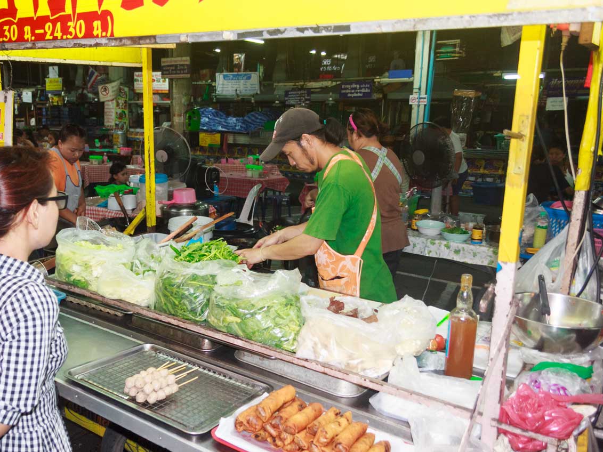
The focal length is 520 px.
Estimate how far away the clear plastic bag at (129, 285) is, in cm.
267.2
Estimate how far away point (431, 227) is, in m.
5.551
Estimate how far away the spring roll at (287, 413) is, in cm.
186.5
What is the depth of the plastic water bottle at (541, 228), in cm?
465.2
